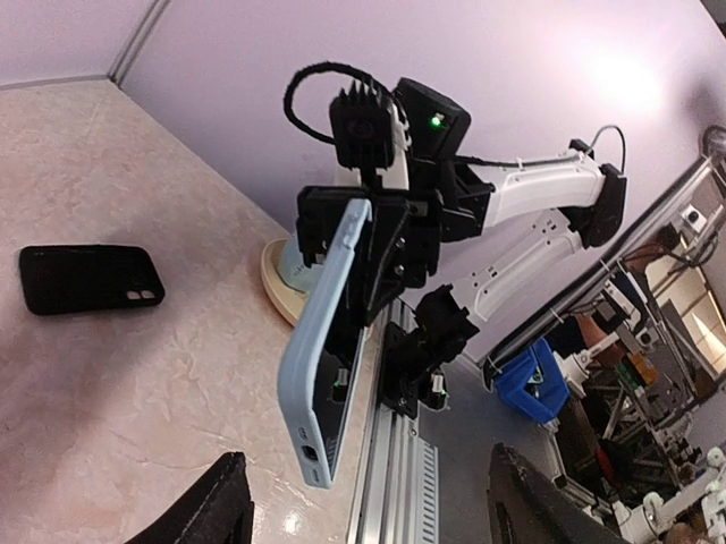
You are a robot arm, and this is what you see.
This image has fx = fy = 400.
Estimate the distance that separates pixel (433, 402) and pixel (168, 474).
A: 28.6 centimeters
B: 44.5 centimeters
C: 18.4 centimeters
B
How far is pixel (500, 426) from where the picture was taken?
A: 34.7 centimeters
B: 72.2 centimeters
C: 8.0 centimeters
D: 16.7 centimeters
B
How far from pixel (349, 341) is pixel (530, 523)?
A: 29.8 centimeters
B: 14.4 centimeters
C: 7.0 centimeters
B
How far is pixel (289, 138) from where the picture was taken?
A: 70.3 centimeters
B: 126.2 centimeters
A
